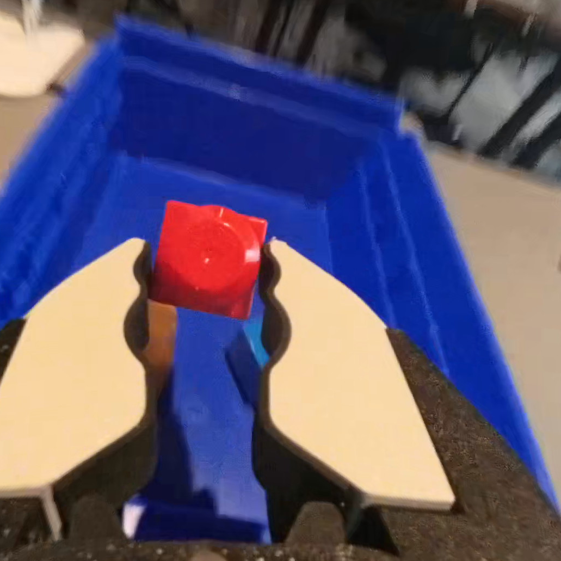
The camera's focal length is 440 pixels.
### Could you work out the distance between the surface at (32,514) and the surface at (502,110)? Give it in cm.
approximately 347.6 centimetres

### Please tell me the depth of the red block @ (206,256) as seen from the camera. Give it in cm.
approximately 11.7 centimetres

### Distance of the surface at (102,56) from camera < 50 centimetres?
yes

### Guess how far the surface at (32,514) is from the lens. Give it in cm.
approximately 5.6 centimetres

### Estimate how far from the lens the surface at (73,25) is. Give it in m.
approximately 0.443 metres

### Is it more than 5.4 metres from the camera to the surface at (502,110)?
no

